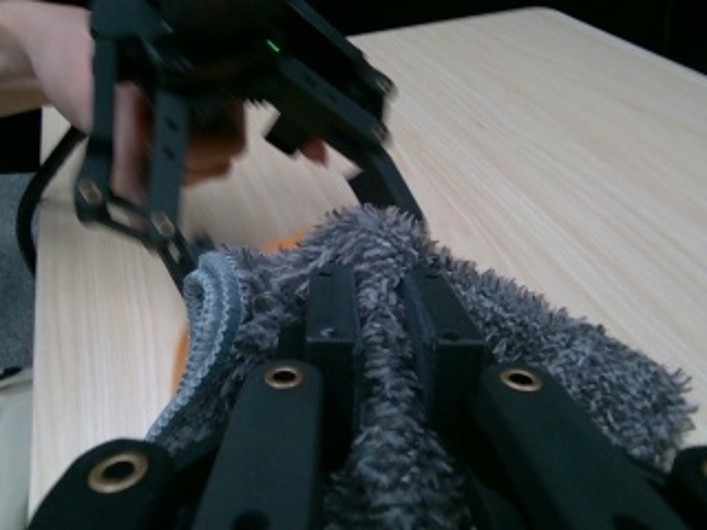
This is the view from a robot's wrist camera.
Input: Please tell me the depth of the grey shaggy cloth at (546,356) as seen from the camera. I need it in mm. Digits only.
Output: 95
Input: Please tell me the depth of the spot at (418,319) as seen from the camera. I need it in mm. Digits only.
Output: 82
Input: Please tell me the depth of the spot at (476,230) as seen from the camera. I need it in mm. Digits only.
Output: 315
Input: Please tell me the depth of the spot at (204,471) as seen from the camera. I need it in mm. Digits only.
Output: 62
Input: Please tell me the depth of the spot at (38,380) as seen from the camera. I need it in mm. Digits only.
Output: 227
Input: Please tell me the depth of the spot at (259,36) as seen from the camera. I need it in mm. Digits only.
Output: 171
